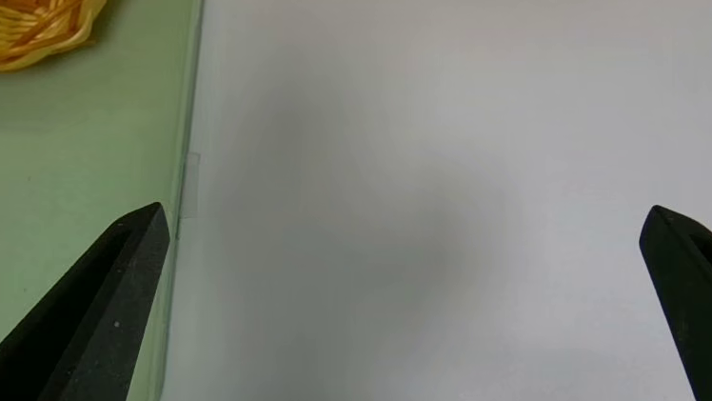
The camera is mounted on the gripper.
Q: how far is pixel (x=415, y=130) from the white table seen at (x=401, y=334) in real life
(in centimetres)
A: about 9.1cm
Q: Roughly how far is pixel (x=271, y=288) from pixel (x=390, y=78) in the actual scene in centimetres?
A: about 10.9cm
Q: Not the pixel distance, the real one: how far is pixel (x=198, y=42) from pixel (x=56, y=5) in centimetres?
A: about 6.6cm
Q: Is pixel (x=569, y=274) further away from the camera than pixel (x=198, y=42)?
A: nope
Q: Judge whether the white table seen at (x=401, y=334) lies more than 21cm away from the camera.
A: yep
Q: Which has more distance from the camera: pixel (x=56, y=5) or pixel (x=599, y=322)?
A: pixel (x=56, y=5)
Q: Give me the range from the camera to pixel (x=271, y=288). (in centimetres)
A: about 27.0cm
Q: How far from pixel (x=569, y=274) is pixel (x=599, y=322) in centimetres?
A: about 2.3cm
